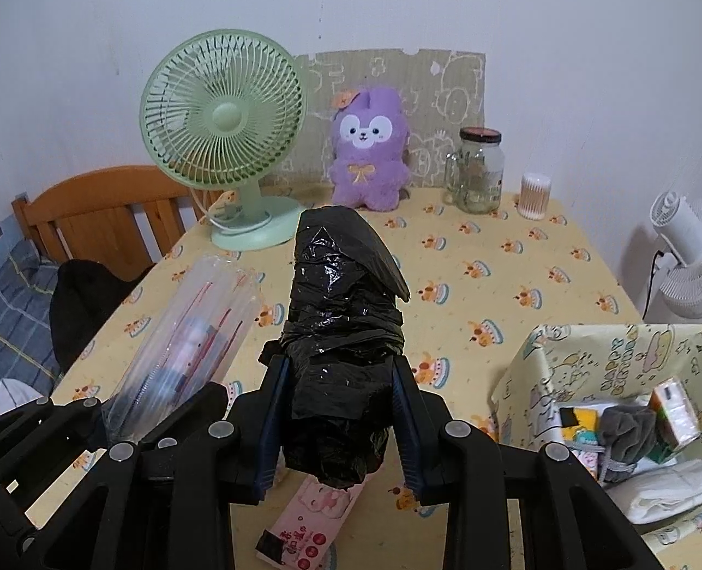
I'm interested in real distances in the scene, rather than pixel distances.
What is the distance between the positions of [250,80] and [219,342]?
1.099 ft

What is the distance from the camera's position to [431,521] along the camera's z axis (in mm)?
184

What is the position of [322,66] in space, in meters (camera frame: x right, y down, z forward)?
(-0.049, -0.401, 0.522)

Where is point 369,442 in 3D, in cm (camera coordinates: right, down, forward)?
(0.6, 4.7, 9.3)

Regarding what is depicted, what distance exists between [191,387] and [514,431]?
7.44 inches

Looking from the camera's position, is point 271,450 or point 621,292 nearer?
point 271,450

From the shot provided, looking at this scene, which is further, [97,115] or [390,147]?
[97,115]

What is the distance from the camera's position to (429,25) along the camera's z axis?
0.452 m

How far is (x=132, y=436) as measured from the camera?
10.3 centimetres

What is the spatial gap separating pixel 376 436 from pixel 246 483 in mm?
46

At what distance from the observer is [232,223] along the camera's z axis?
1.689ft

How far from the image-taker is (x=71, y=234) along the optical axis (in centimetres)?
80.0

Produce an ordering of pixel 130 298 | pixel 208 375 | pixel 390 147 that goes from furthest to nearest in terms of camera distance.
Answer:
pixel 390 147, pixel 130 298, pixel 208 375

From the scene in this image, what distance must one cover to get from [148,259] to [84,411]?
0.883m

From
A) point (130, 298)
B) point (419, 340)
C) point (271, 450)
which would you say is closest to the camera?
point (271, 450)

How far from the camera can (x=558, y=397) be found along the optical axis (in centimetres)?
21.5

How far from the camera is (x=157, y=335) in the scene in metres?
0.124

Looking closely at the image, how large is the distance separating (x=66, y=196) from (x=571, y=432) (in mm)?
1198

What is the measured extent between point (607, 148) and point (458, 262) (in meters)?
0.489

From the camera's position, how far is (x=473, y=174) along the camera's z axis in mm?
502

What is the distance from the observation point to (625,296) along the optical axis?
34.0cm

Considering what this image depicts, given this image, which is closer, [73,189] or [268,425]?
[268,425]

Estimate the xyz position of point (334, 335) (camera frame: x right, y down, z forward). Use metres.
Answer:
(-0.006, 0.017, 0.114)
